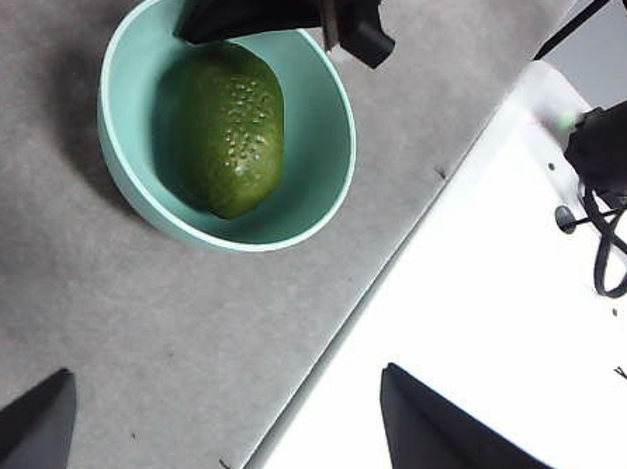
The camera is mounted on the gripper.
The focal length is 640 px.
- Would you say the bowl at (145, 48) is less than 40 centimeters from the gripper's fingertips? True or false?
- true
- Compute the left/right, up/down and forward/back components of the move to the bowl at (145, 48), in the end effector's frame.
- left: 4.0 centimeters; up: 4.7 centimeters; forward: 20.3 centimeters
